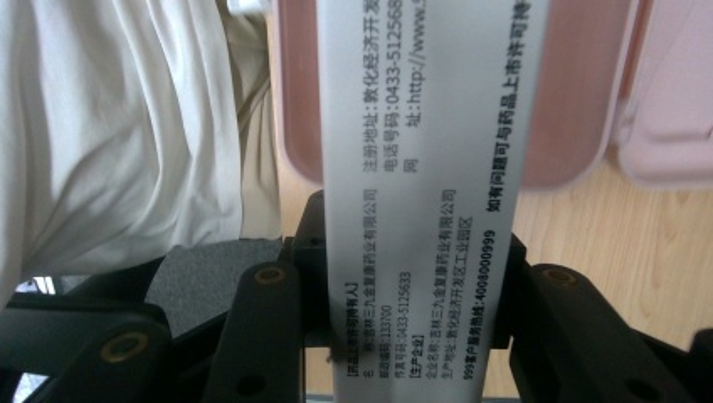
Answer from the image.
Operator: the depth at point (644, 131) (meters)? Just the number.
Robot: 0.289
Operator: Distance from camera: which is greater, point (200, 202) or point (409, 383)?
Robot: point (200, 202)
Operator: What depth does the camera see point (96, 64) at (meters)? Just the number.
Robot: 0.263
